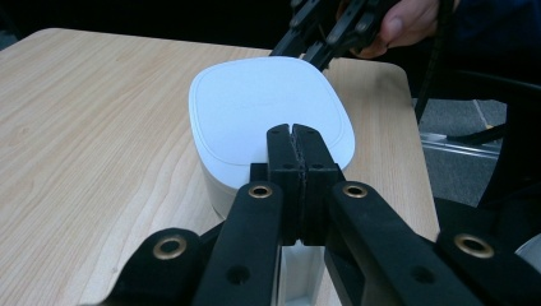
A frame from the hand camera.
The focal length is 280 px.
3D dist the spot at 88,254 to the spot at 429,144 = 1.138 metres
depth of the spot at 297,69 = 0.157 metres
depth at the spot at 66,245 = 0.212 metres
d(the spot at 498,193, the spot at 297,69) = 0.374 metres
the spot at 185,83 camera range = 0.365 metres
